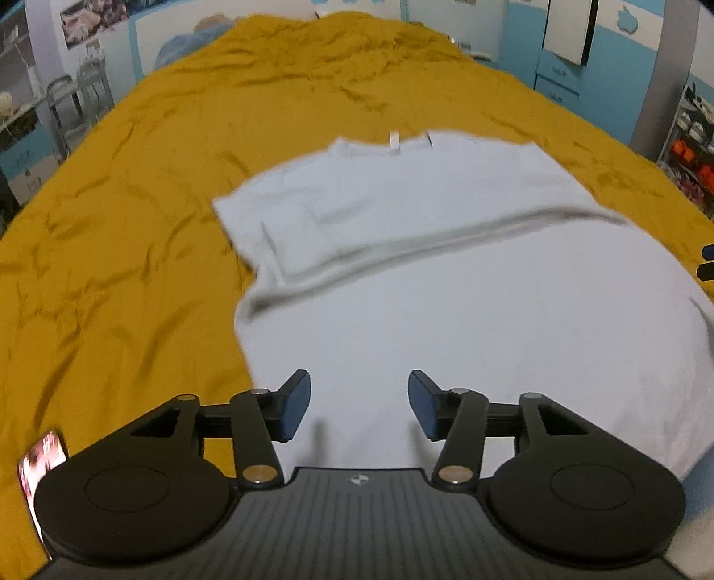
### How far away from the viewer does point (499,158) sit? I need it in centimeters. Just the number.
46.7

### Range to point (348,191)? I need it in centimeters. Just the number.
39.5

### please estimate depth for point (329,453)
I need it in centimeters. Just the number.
17.5

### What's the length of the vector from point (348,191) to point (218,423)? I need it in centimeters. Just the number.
34.9

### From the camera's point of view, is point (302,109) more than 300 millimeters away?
yep

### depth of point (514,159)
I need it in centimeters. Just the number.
46.7

